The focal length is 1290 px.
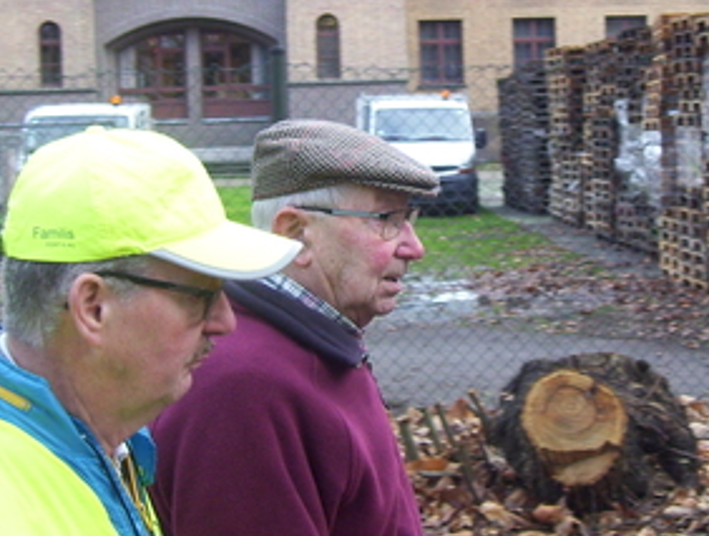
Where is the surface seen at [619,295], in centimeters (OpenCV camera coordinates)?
(285, 30, 1378)

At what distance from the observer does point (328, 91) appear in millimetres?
36749

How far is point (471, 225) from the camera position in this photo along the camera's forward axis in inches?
860

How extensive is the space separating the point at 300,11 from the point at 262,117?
1335 inches

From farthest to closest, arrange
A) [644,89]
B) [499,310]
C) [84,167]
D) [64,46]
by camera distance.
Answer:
[64,46] > [644,89] > [499,310] > [84,167]

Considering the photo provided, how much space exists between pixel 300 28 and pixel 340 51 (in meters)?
1.42

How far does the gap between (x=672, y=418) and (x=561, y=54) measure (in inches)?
610

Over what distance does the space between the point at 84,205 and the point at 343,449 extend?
0.75 m

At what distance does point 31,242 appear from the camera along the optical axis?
1.87m

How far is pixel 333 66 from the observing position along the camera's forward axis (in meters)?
40.1

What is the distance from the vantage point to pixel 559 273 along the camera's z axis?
15.5m

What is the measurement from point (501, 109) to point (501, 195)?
1900mm

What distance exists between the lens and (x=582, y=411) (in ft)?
19.3

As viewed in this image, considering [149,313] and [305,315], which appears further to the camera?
[305,315]

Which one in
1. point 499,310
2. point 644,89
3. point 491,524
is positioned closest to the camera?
point 491,524

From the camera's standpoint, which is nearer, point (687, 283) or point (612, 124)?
point (687, 283)

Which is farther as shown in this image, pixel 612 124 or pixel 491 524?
pixel 612 124

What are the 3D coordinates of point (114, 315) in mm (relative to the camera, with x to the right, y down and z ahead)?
(-346, 67, 1903)

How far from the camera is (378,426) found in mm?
2572

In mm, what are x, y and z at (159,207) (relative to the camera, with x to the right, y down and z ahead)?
(-281, -88, 1888)

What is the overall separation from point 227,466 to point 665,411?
13.8ft

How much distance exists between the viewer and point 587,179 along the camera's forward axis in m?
19.8

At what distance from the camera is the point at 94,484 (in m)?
1.86
